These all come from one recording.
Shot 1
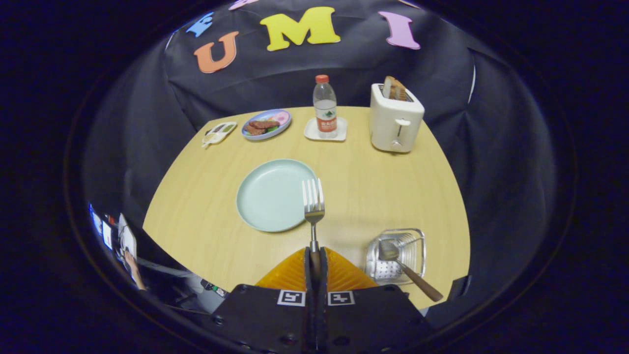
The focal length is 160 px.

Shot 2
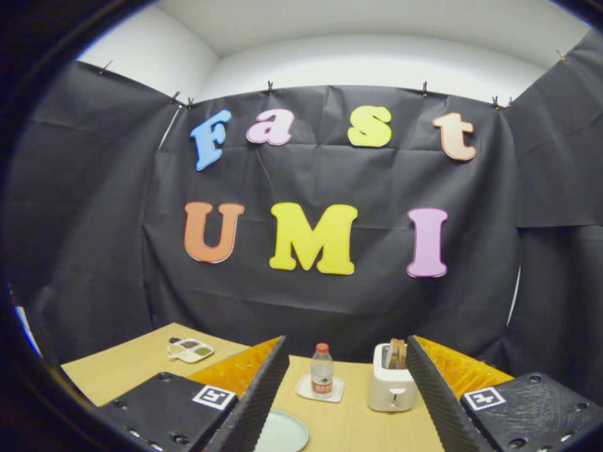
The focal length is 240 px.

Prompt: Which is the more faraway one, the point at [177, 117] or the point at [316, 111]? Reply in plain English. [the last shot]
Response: The point at [177, 117] is the farther one.

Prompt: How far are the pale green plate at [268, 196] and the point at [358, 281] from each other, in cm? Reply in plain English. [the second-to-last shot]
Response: Straight line: 33.7 cm.

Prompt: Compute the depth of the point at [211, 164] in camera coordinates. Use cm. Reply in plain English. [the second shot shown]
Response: The camera is 117.2 cm from the point at [211, 164].

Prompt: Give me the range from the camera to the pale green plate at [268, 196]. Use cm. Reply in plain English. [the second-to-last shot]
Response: The camera is 37.8 cm from the pale green plate at [268, 196].

